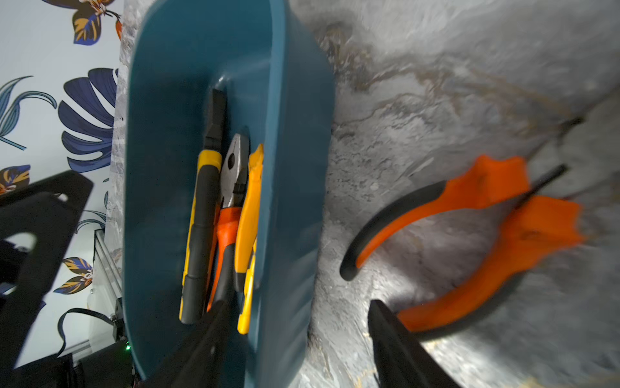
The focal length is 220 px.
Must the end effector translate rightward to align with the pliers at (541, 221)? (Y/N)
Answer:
Y
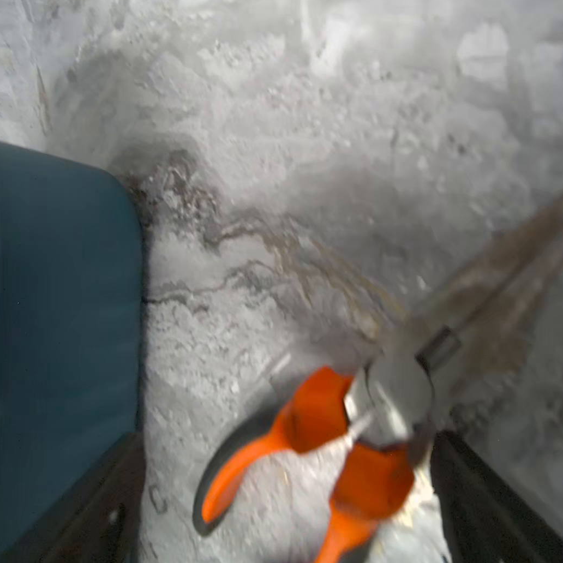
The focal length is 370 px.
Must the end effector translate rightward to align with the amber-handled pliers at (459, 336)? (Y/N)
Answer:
Y
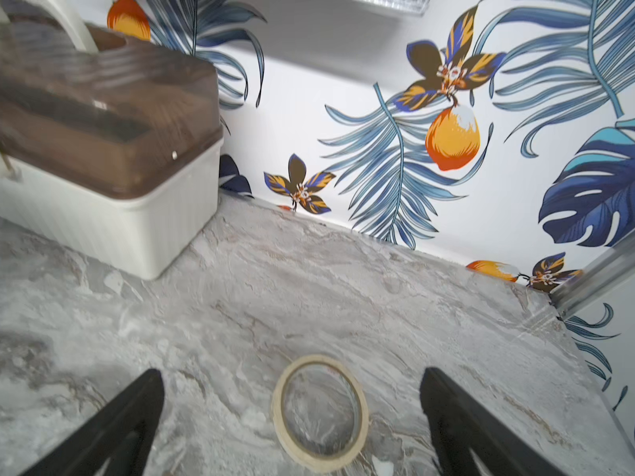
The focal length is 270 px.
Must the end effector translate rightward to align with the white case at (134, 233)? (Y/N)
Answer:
N
